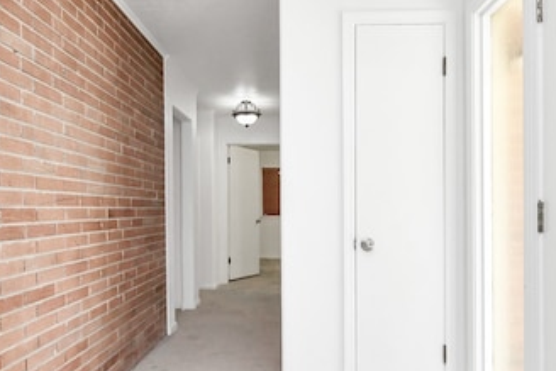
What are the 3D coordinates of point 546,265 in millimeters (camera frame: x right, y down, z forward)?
(953, 284, 1754)

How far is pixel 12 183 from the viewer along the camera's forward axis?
6.73ft

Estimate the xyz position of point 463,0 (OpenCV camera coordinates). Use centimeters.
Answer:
(98, -97, 263)

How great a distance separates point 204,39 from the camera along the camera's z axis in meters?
4.22

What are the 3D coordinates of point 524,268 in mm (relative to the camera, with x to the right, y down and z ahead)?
(962, 326, 1930)

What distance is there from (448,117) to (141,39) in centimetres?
246

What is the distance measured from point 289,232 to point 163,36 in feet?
7.71

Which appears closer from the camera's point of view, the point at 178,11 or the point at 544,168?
the point at 544,168

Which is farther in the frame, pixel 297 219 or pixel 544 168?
pixel 297 219

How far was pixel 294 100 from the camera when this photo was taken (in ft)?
8.79

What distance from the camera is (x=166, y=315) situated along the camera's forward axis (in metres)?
4.45

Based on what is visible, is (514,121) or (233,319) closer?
(514,121)

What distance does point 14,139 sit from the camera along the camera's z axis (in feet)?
6.81

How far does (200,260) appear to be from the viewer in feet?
22.8

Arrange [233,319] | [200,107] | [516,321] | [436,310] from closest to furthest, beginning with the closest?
[516,321], [436,310], [233,319], [200,107]

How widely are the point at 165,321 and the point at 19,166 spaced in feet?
8.59

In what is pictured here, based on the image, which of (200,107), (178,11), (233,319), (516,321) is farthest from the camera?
(200,107)

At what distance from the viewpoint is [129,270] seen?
351 cm

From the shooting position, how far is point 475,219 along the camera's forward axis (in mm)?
2454

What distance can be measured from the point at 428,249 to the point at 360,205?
426 mm

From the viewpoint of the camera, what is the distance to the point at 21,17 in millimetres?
2157

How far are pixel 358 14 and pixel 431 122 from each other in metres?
0.69

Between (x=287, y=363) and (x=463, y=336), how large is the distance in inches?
36.8
